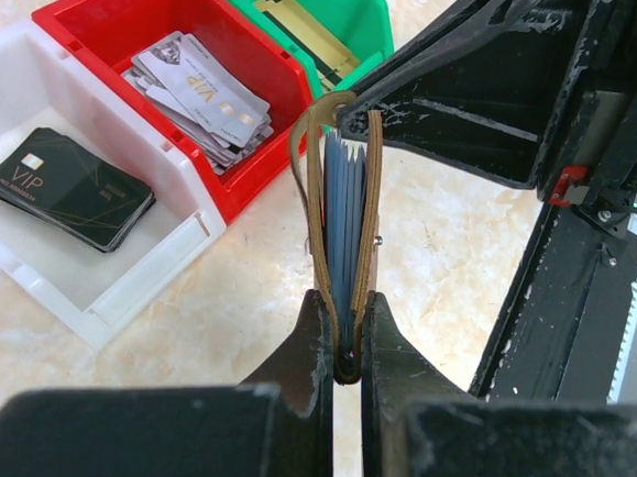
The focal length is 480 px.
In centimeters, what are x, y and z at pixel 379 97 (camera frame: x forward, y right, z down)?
(17.2, 2.2, -5.1)

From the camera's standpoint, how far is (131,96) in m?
0.319

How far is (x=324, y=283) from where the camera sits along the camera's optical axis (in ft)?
0.409

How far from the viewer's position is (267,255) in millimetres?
393

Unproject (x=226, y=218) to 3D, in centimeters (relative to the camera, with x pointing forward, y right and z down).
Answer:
(35.5, -6.7, -1.5)

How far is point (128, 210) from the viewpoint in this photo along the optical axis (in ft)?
1.129

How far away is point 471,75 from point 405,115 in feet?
0.095

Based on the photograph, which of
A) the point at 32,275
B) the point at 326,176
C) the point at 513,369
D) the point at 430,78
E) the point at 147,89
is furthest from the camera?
the point at 513,369

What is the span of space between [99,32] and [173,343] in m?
0.236

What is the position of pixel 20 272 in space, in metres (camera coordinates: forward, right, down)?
(0.267, -0.161, 0.018)

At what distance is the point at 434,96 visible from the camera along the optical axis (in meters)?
0.168

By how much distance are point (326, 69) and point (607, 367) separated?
1.310 ft

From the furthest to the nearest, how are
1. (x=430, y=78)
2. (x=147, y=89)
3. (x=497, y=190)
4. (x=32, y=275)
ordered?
(x=497, y=190), (x=147, y=89), (x=32, y=275), (x=430, y=78)

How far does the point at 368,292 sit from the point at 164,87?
0.321 m

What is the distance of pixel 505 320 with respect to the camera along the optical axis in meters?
0.437

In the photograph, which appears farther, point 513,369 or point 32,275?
point 513,369

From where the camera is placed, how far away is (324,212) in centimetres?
13.4

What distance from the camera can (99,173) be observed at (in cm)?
34.8

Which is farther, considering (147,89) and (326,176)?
(147,89)

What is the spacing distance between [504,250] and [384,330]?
0.395 m

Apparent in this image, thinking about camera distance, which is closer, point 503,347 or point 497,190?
point 503,347

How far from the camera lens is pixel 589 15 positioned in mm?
118
